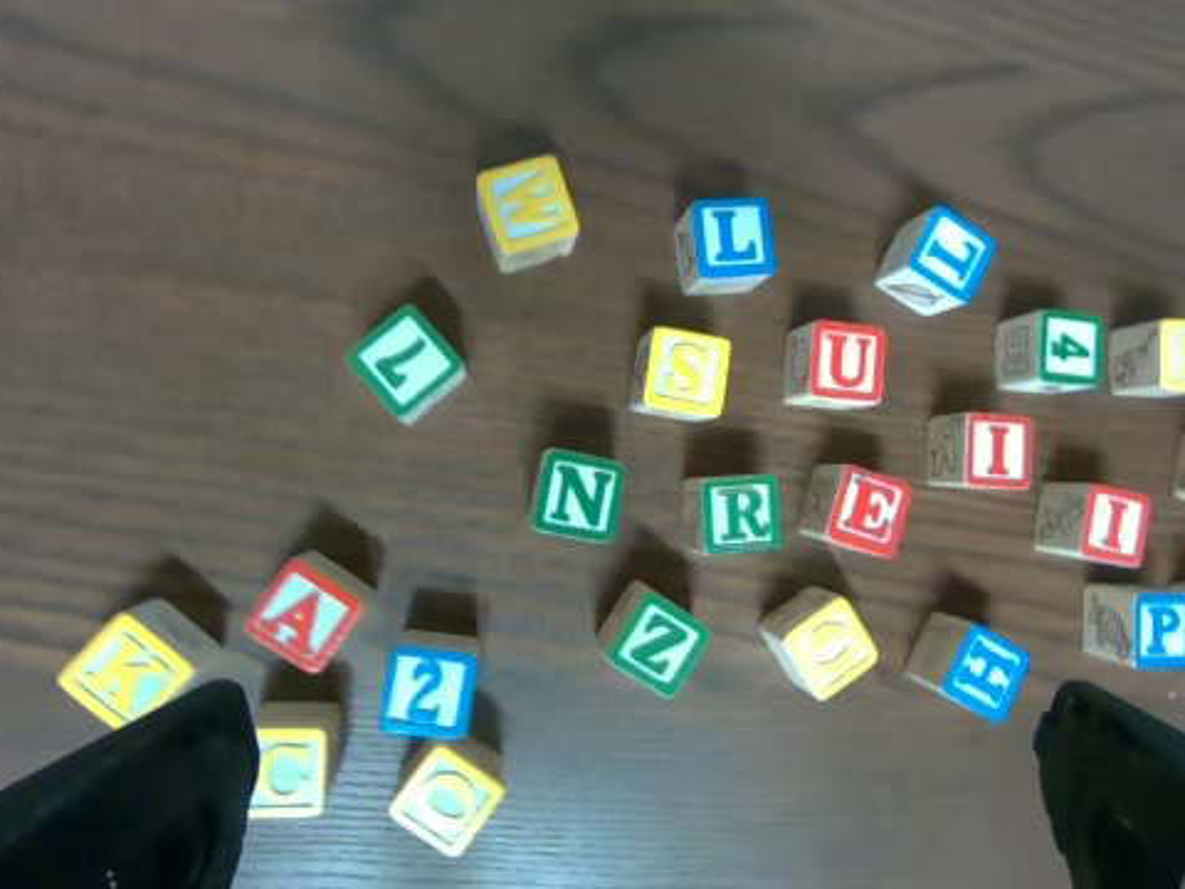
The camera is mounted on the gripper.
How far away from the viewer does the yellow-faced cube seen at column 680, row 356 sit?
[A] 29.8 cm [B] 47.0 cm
A
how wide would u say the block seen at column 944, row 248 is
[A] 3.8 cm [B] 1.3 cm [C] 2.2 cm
A
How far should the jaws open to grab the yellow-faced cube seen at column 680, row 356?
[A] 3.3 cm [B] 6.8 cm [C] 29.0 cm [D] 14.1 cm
A
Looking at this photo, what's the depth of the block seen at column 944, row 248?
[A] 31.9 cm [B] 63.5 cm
A
